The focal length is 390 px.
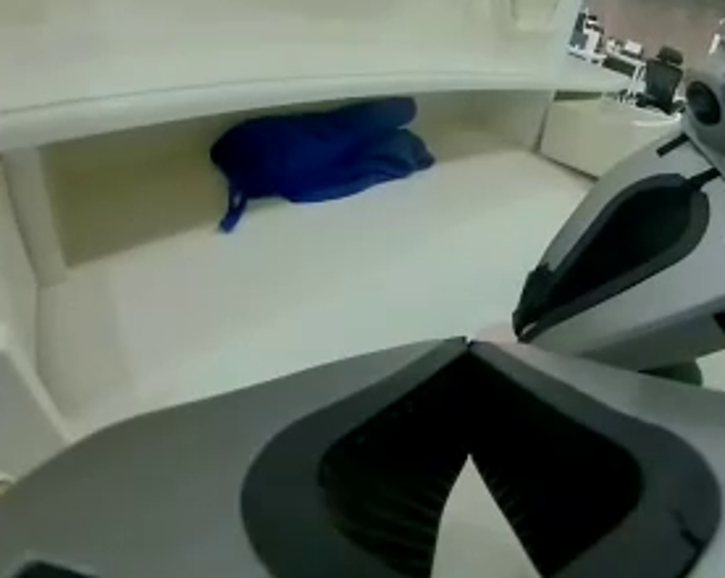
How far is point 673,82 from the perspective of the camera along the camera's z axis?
2947mm

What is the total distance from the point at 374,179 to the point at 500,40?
25.9 cm

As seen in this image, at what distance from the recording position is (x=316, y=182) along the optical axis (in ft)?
0.852

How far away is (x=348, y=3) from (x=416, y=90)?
116 mm

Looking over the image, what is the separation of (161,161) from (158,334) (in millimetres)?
135

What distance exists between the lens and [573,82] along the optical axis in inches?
11.47

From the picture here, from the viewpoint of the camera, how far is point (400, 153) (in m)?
0.286

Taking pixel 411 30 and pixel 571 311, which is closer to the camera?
pixel 571 311

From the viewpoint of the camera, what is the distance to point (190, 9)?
0.207m

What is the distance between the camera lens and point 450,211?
269 mm

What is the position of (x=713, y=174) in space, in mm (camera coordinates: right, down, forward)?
(128, -33, 106)

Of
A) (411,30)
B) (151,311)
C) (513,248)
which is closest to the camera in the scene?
(151,311)

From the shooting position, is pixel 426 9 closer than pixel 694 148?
No

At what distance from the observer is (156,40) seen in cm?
21.0

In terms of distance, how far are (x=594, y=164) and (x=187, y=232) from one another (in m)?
0.336

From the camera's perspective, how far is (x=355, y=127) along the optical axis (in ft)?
0.910

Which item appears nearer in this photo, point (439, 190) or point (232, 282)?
point (232, 282)

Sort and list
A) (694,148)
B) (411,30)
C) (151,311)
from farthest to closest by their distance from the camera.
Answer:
(411,30), (151,311), (694,148)

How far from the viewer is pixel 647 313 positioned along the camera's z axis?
11.0cm

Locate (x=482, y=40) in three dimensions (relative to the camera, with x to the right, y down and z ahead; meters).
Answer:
(0.120, -0.261, 0.351)

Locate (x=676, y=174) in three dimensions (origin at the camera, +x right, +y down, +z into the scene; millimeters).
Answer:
(122, -37, 120)

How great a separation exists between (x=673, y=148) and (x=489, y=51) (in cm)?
31.6

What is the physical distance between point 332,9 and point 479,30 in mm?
184
